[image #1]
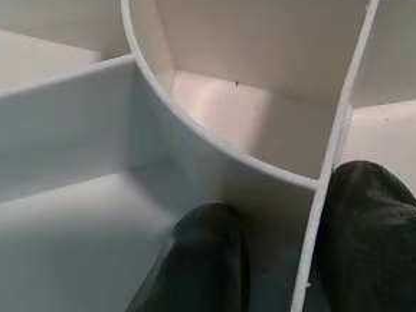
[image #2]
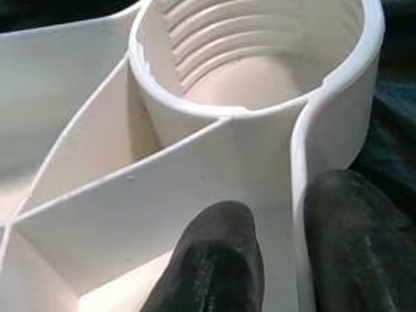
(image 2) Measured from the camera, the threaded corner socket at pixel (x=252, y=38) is 151 mm away.
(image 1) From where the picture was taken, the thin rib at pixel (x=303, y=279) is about 81 mm away.
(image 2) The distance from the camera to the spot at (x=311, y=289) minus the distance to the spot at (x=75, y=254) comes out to -50 mm.
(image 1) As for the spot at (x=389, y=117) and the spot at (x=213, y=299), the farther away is the spot at (x=389, y=117).
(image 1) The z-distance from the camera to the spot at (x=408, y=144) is 105 mm.
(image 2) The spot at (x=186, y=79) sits 151 mm from the camera.
